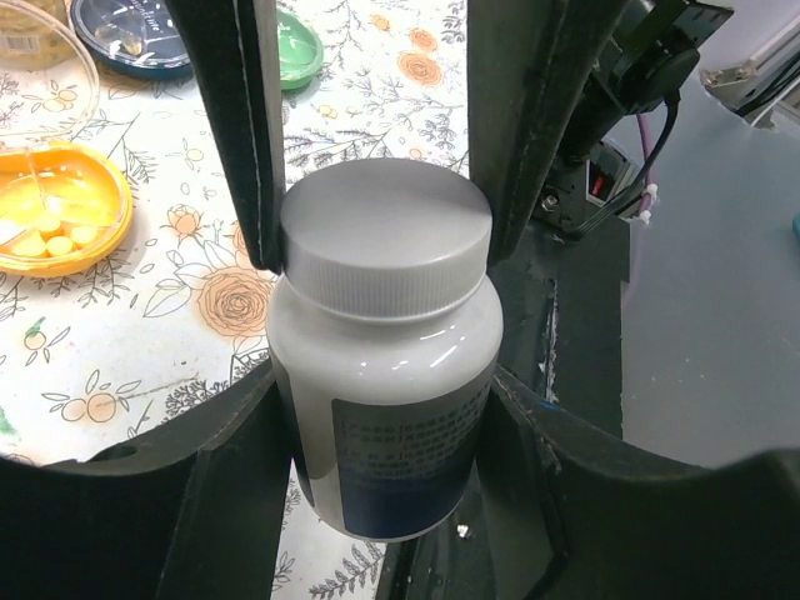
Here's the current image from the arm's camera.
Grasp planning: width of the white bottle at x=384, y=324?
I'd estimate 0.046 metres.
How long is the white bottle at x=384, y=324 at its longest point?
Best guess, 0.090 metres.
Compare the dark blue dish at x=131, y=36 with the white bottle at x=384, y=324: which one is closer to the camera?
Pretty sure it's the white bottle.
